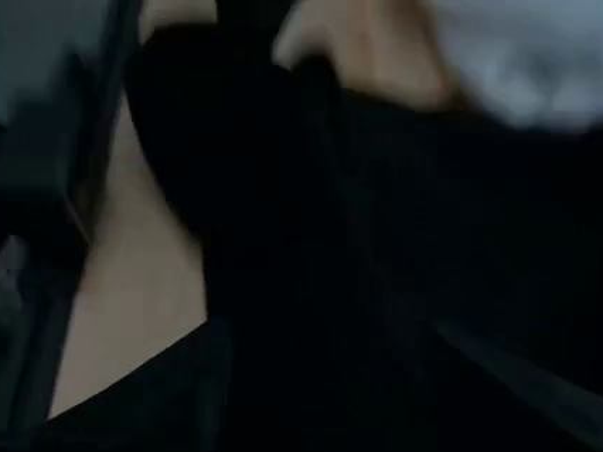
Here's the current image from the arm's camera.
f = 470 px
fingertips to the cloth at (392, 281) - 119 mm
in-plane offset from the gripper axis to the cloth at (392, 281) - 42 mm right / 34 mm down
